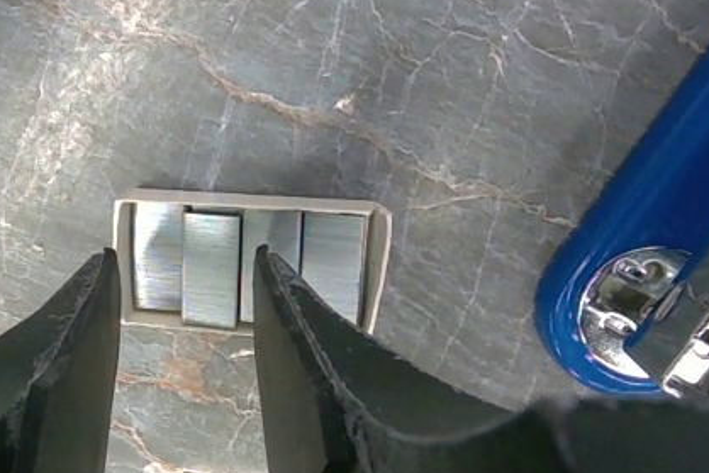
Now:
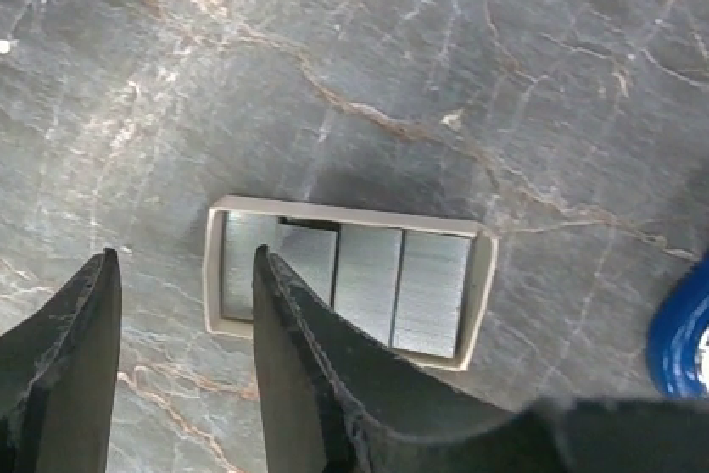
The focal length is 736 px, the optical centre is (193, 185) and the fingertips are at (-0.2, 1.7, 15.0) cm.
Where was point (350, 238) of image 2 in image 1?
[253, 222]
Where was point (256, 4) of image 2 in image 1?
out of view
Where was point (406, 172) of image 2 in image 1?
[304, 156]
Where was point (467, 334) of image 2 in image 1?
[368, 310]
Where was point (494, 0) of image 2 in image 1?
out of view
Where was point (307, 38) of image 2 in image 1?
[204, 30]
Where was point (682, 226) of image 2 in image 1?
[560, 195]
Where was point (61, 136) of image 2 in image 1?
out of view
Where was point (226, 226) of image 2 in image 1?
[134, 218]
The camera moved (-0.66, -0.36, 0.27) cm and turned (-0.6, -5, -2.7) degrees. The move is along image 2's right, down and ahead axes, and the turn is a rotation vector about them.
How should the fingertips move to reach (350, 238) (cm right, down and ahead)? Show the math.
Match in image 1: (253, 222)
Lens distortion: small
Without the rotation = (253, 222) rotated by (0.6, 5, 2.7) degrees = (317, 219)
Disparity in x = 317 - 350 = -33 px
Pixels from centre = 317 - 193 = 124 px
Depth = (focal length * move right - pixels from centre * move ahead) / disparity = (736 * (-0.66) - 124 * 0.27) / (-33) = (-485.76 - 33.48) / (-33) = -519.24 / (-33) = 15.7 cm
Right of the camera = (x - centre x) * depth / focal length = (350 - 193) * 15.7 / 736 = 3.3 cm
Down from the camera = (y - centre y) * depth / focal length = (238 - 185) * 15.7 / 736 = 1.1 cm
From the fingertips = (right, down, depth) - fingertips = (3.3, 1.1, 15.7) - (-0.2, 1.7, 15.0) = (3.5, -0.6, 0.7) cm
Between the fingers? maybe
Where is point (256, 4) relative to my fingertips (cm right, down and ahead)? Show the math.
Match in image 1: out of view, so can't triangulate
Estimated depth: about 15.9 cm
Right of the camera = (x - centre x) * depth / focal length = (256 - 193) * 15.9 / 736 = 1.4 cm
Down from the camera = (y - centre y) * depth / focal length = (4 - 185) * 15.9 / 736 = -3.9 cm
From the fingertips = (right, down, depth) - fingertips = (1.4, -3.9, 15.9) - (-0.2, 1.7, 15.0) = (1.6, -5.6, 0.9) cm
Between the fingers? no
